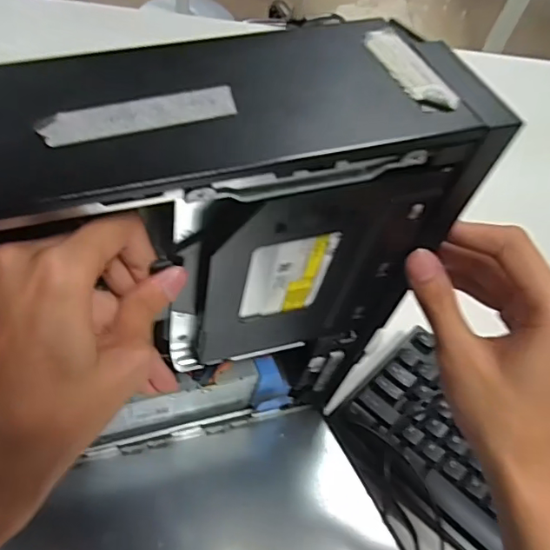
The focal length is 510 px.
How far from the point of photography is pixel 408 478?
410 mm

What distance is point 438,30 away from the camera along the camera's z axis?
2436 millimetres

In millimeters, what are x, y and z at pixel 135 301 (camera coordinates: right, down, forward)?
(-67, 13, 234)

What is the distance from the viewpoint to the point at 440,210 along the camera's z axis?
0.273m

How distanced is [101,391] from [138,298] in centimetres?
5.7

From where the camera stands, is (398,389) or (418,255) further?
(398,389)

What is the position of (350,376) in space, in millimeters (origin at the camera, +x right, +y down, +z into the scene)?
(65, 99, 500)

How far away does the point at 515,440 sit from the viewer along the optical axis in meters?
0.280

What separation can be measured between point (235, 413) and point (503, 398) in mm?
206

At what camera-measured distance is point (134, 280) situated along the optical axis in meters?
0.241

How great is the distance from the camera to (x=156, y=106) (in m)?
0.215

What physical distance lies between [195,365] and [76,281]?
0.502 ft

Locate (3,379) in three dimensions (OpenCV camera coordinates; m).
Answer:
(-0.103, 0.040, 0.175)

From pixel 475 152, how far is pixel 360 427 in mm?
260

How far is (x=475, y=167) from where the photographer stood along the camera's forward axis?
0.259 m

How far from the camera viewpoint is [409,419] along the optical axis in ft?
1.454

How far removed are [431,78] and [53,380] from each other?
20.9 centimetres

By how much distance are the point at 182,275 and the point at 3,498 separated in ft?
0.420

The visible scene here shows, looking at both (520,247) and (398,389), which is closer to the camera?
(520,247)

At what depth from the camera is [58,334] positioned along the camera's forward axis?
17.9cm
